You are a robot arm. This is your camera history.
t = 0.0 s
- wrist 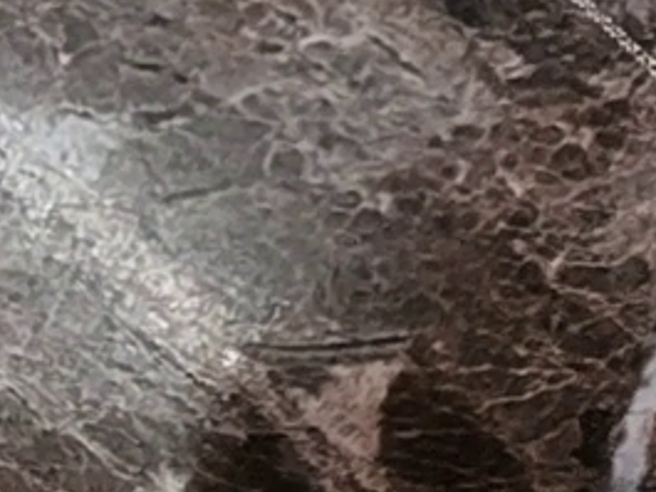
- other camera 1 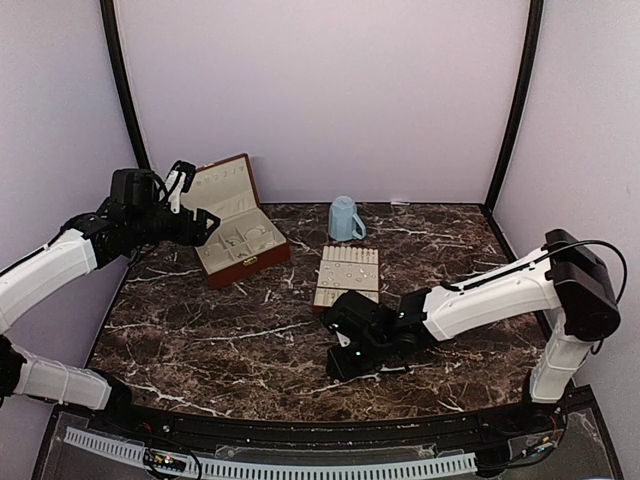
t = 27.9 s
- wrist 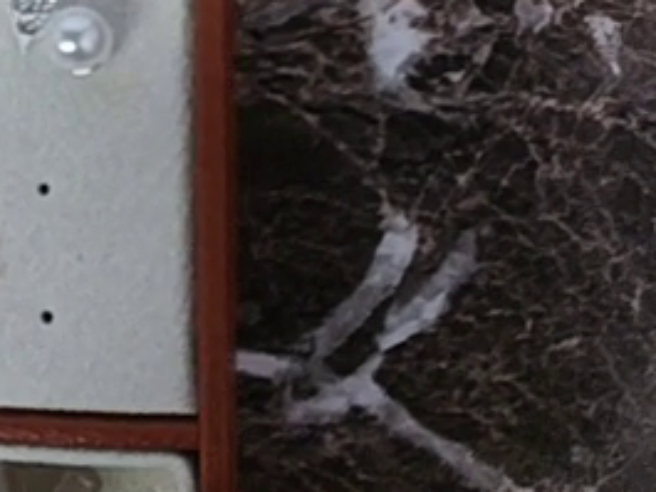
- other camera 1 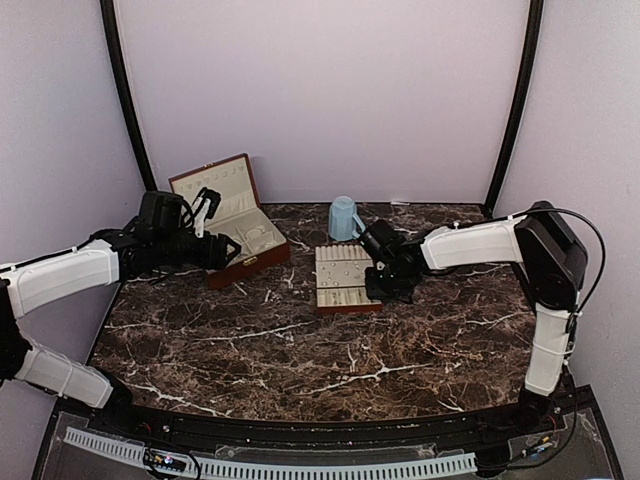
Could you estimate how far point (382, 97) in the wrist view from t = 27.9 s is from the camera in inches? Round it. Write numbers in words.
four inches
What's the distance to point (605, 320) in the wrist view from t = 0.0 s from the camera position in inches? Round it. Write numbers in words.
four inches
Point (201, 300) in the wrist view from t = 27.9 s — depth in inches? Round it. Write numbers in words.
four inches
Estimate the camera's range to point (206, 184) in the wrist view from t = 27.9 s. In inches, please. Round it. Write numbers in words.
three inches
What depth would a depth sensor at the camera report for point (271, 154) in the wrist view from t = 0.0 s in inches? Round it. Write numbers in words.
four inches
